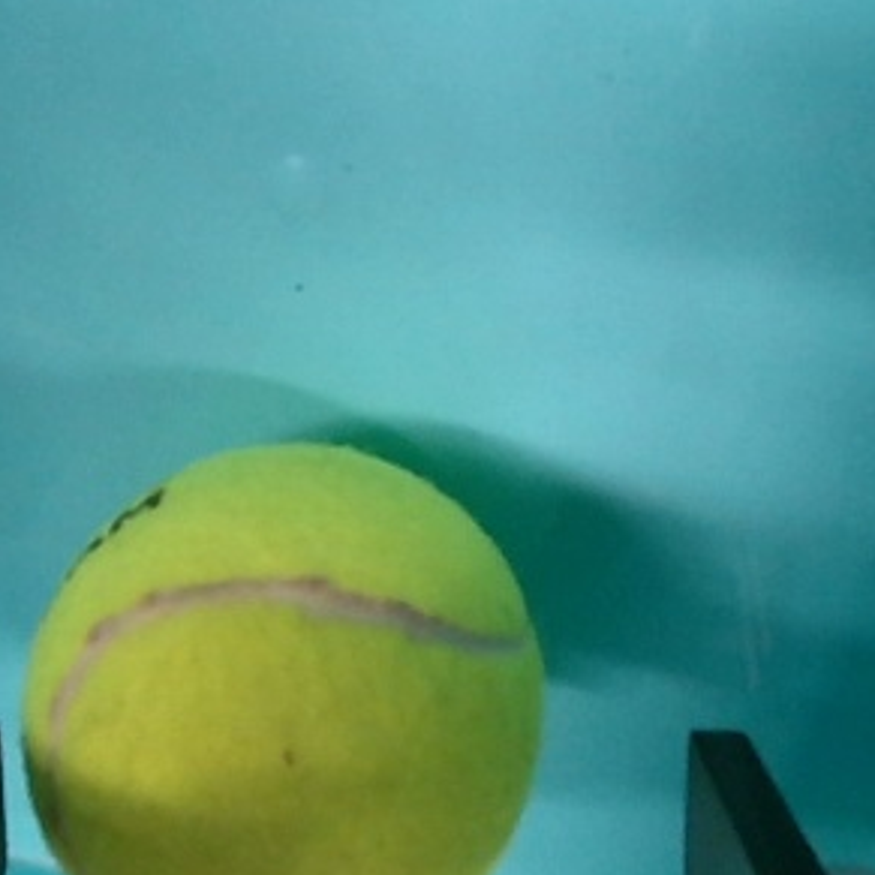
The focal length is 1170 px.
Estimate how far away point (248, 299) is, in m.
0.16
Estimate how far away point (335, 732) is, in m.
0.13
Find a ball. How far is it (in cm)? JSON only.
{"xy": [281, 750], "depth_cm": 13.0}
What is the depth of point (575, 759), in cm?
19.4
